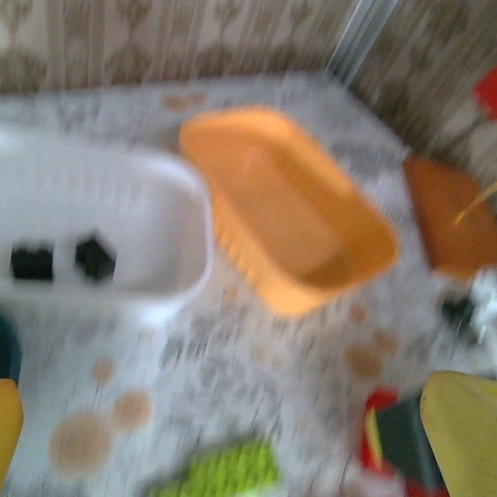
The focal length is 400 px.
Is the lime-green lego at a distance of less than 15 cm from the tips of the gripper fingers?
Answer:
No.
